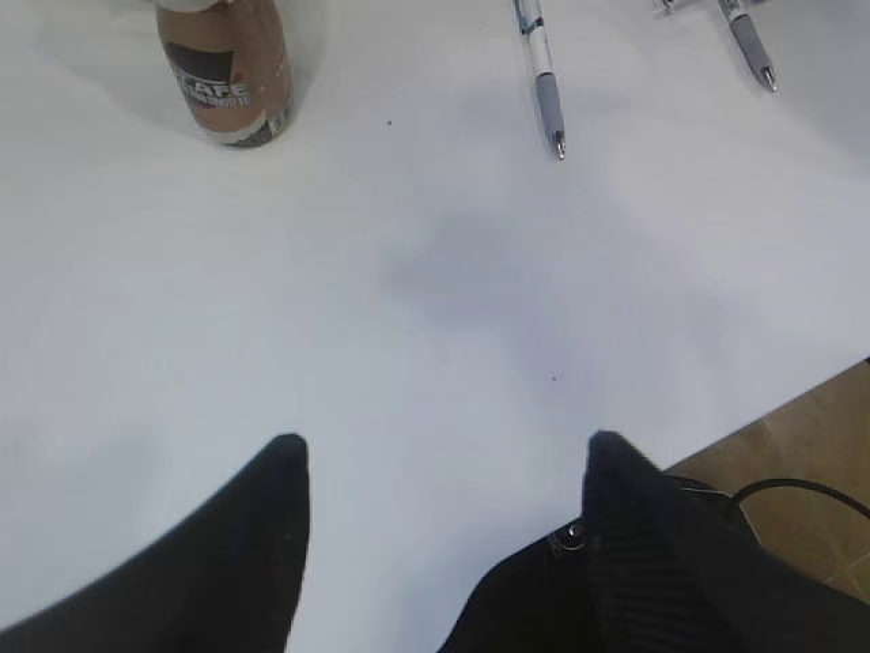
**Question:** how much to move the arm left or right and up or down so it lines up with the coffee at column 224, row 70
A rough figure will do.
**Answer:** 0.10 m to the left and 0.06 m up to line up with the coffee at column 224, row 70.

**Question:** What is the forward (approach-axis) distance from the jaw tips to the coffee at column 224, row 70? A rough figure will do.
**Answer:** Something like 0.23 m.

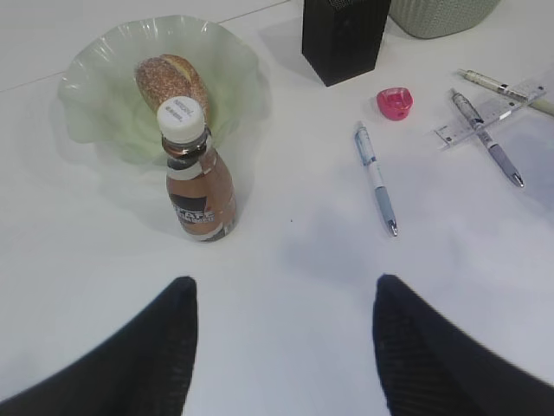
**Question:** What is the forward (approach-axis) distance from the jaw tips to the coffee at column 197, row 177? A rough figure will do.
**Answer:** Something like 0.22 m.

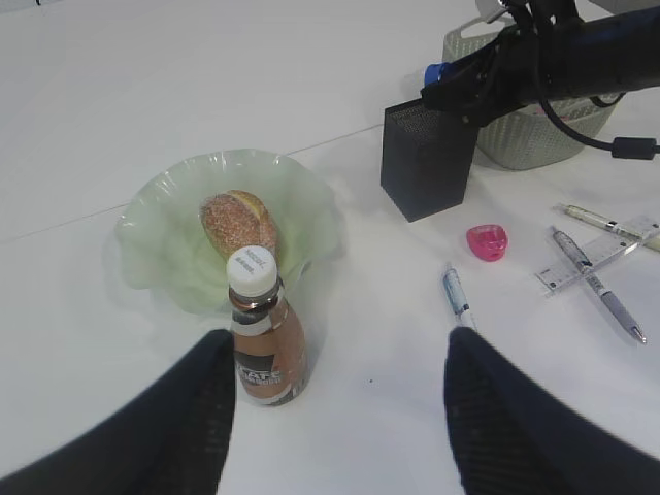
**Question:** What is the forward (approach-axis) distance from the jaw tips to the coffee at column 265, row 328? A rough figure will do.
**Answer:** Something like 0.21 m.

